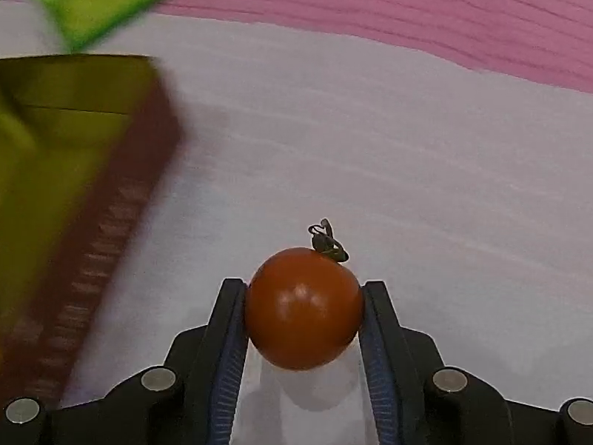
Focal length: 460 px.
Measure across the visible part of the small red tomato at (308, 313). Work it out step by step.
Actual size ≈ 3.0 cm
Edges: (274, 255), (335, 359)
Apparent size = √((335 - 274)² + (359 - 255)²) = 121 px
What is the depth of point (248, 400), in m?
0.161
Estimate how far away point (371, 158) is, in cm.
22.5
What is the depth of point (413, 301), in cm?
17.8
